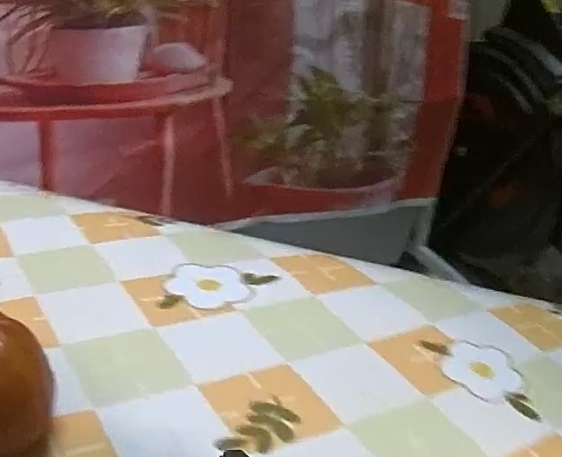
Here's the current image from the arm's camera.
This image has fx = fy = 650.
**Question:** Is the surface at <239, 58> farther from the camera than the checked tablecloth near <292, 330>, or is it the other way around?
**Answer:** Of the surface at <239, 58> and the checked tablecloth near <292, 330>, the one farther from the camera is the surface at <239, 58>.

**Question:** If I'm looking through this camera, how far away is the surface at <404, 80> (mm)?
**Answer:** The distance from the camera to the surface at <404, 80> is 1179 millimetres.

**Question:** Between the surface at <555, 283> and the surface at <203, 241>, which is nearer the lens?
**Answer:** Of the surface at <203, 241> and the surface at <555, 283>, nearest the camera position is the surface at <203, 241>.

**Question:** Is the surface at <249, 297> nearer than 200 millimetres to the camera or not? Yes or no?
**Answer:** no

**Question:** What's the distance from my viewpoint to the surface at <174, 8> (mm)?
**Answer:** The depth of the surface at <174, 8> is 918 millimetres.

**Question:** I need the actual distance from the surface at <239, 58> to the checked tablecloth near <292, 330>, not the on-screen one. I need it in mm.
**Answer:** The distance from the surface at <239, 58> to the checked tablecloth near <292, 330> is 709 millimetres.

**Question:** what is distance of the surface at <344, 453> to the camera
I need it in mm.
**Answer:** From where the picture was taken, the surface at <344, 453> is about 295 millimetres away.

